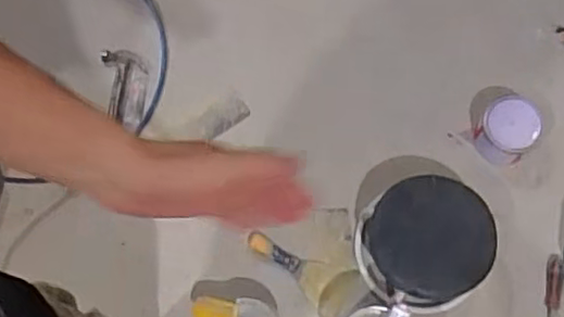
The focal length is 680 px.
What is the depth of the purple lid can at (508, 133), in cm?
148.2
